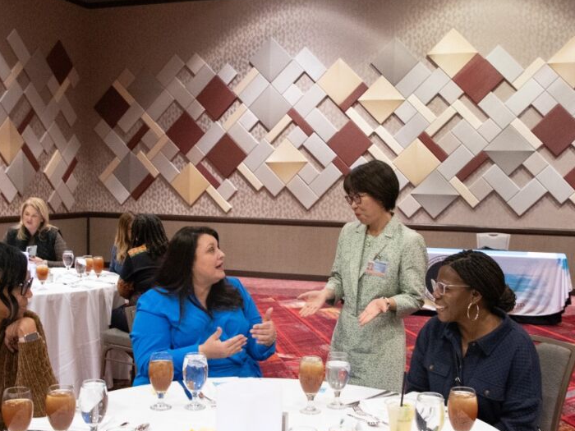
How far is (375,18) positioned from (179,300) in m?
6.78

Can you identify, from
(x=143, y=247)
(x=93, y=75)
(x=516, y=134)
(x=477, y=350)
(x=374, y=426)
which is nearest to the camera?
(x=374, y=426)

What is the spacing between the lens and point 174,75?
9.26 metres

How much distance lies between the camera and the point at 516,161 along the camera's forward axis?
8.14 meters

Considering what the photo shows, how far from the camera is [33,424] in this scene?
5.80 feet

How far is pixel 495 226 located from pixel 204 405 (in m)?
6.86

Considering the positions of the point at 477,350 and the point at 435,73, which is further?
the point at 435,73

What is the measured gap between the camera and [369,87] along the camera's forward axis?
28.1 feet

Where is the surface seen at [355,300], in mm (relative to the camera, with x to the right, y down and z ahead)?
(263, 330, 2812)

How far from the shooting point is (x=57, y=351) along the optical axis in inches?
155

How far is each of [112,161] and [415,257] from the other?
24.2ft

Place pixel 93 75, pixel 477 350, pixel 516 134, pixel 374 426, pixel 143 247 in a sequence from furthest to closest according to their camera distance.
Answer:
pixel 93 75 → pixel 516 134 → pixel 143 247 → pixel 477 350 → pixel 374 426

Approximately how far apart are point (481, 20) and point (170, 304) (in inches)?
268

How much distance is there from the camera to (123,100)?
9.46 metres

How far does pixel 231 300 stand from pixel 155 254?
140cm

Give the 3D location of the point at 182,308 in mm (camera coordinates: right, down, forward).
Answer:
(-362, 321, 2480)

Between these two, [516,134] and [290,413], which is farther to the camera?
[516,134]

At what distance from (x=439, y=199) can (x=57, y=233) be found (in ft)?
14.7

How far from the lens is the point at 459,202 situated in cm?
838

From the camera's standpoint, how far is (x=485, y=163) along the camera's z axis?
8265 mm

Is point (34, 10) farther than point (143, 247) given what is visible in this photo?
Yes

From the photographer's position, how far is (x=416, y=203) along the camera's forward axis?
850 cm

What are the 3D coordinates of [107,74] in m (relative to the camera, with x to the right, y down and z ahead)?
(-2.37, -1.85, 9.59)
